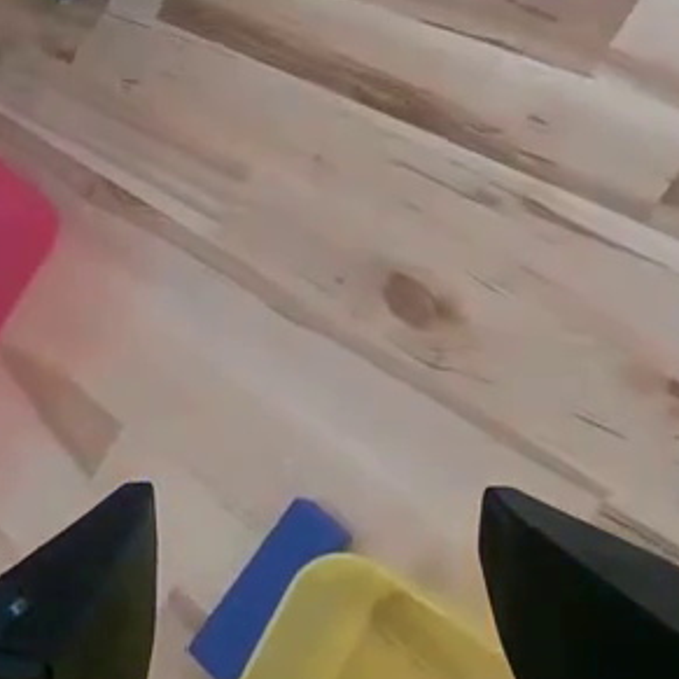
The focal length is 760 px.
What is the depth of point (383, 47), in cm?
34.0
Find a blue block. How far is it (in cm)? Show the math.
Pixel: (304, 537)
Endpoints: (203, 668), (328, 514)
Apparent size = √((328 - 203)² + (668 - 514)²) = 198 px
Real size ≈ 7.9 cm
Distance = focal length × real size / apparent size = 760 × 7.9 / 198 = 30.3 cm
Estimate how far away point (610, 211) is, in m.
0.281
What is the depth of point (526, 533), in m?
0.092
